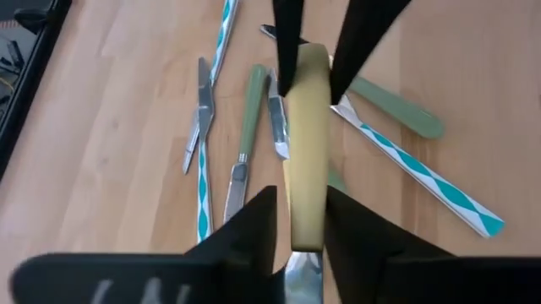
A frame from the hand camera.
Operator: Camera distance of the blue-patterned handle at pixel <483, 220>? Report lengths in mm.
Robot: 179 mm
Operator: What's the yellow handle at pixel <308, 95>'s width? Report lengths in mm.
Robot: 14 mm
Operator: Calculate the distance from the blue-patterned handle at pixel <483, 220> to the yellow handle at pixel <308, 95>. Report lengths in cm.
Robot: 16.1 cm
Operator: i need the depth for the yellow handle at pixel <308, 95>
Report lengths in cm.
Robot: 10.4 cm
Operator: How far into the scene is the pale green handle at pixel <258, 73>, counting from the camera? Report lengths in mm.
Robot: 290 mm
